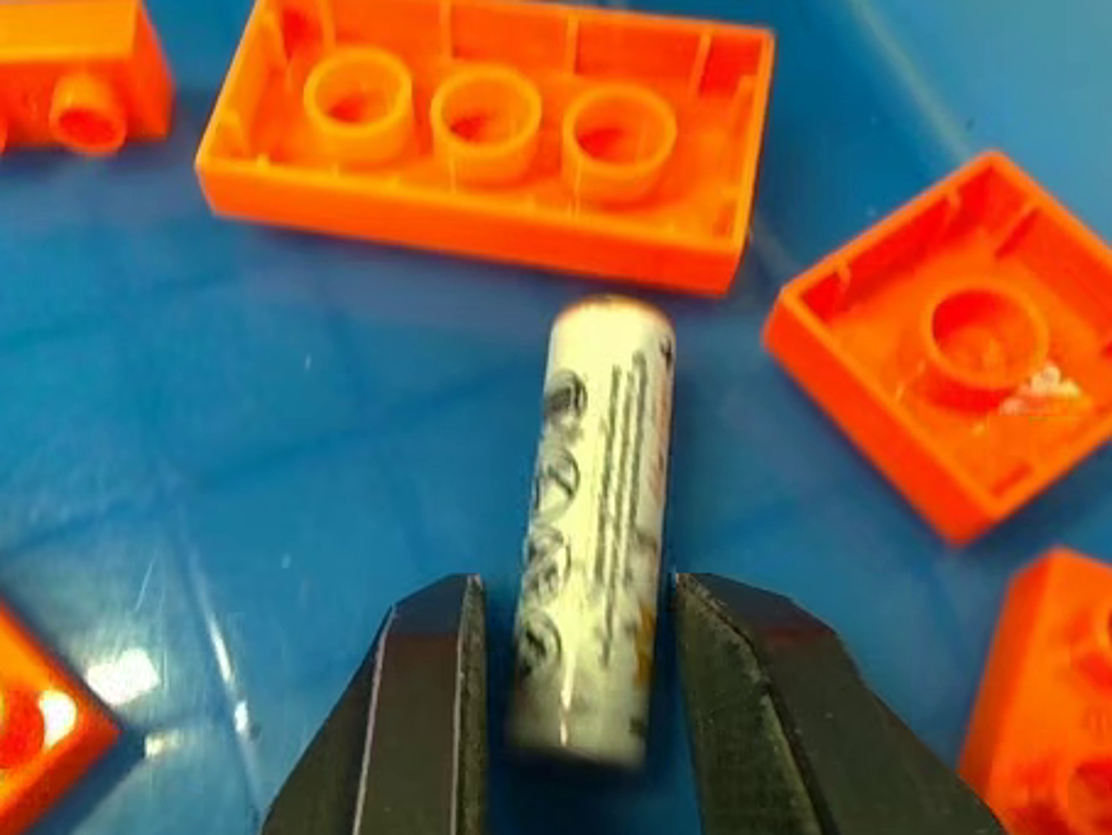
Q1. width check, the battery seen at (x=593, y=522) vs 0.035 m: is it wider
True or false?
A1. False

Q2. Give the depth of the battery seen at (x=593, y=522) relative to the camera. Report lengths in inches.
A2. 3.9

